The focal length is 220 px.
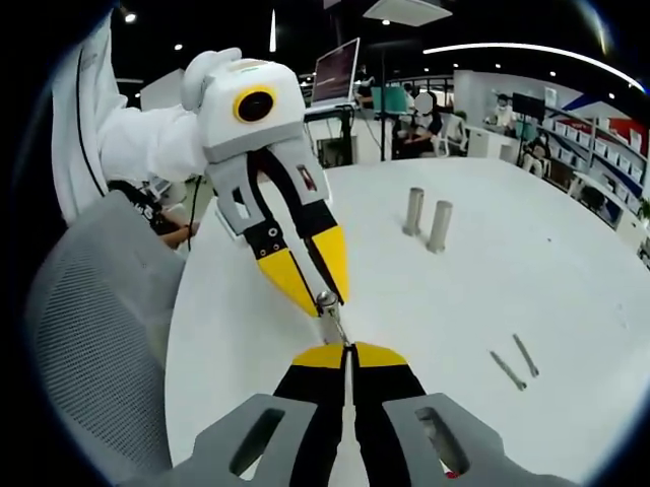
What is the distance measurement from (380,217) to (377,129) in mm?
1984

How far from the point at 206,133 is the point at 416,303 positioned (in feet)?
0.73

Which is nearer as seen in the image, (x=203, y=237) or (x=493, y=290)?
(x=493, y=290)

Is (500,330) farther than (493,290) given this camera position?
No

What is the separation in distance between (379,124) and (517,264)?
210.7 cm

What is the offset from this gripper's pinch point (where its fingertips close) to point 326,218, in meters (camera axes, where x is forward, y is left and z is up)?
(0.015, 0.011, 0.081)

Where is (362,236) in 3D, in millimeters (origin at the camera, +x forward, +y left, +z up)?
(290, -33, 14)

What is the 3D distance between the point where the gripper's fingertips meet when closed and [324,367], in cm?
5.0

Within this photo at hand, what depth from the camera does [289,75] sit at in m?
0.10

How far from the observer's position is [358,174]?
1.668 ft

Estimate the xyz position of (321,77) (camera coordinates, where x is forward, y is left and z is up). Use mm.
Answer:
(668, 66, 688)

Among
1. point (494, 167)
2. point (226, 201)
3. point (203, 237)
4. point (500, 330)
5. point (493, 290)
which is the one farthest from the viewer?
point (494, 167)

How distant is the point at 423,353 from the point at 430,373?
0.064 feet

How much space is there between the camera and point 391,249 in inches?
10.44

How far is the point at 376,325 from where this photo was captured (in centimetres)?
18.0

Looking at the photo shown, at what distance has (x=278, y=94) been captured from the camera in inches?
4.03

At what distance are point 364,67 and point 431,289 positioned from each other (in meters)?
2.23

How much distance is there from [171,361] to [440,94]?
6097mm

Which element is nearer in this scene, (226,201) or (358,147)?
(226,201)

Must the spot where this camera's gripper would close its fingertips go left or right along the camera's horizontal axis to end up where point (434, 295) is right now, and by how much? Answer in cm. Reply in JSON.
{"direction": "right", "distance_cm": 9.4}

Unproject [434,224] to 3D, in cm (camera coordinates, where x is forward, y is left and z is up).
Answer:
(24.1, -11.6, 2.8)

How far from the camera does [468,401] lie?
109 millimetres

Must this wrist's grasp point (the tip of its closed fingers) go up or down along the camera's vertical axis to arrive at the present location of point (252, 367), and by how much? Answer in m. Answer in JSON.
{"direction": "down", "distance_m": 0.039}

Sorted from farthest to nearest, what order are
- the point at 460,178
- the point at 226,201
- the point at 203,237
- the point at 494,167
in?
the point at 494,167 → the point at 460,178 → the point at 203,237 → the point at 226,201

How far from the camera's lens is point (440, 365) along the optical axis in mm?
140

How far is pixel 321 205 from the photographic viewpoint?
0.14 meters

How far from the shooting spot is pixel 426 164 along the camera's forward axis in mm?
569
